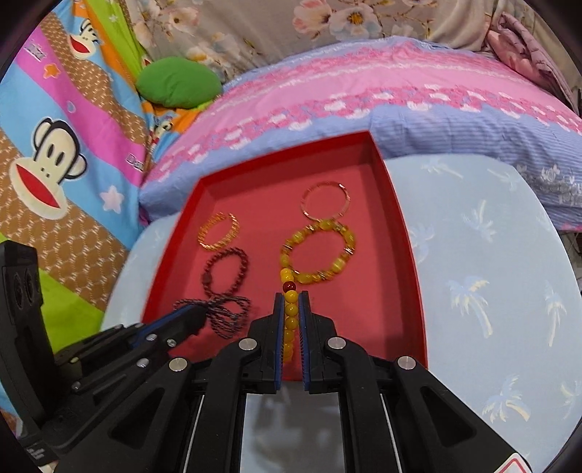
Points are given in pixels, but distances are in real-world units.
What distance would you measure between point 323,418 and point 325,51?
3.475ft

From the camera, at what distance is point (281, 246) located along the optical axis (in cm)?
23.0

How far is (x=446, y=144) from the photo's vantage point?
235 millimetres

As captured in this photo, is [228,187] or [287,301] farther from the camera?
[228,187]

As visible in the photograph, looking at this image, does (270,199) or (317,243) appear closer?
(317,243)

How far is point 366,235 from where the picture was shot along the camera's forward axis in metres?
0.204

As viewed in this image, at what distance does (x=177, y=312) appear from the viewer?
0.140 meters

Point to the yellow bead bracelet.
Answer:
(290, 320)

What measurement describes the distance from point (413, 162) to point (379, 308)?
0.619ft

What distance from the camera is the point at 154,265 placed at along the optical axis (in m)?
0.307

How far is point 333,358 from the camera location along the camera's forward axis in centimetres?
7.4

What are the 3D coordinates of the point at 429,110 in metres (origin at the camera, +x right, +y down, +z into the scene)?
(0.202, -0.197, 0.241)

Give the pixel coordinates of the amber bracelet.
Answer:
(316, 250)

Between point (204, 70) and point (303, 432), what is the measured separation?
105.9 cm

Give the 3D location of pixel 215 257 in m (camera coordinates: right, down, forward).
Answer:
(-0.090, 0.015, 0.256)

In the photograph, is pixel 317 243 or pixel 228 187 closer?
pixel 317 243

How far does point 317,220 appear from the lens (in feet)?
0.766

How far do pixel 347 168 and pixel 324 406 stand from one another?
256 millimetres

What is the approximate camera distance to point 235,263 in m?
0.244
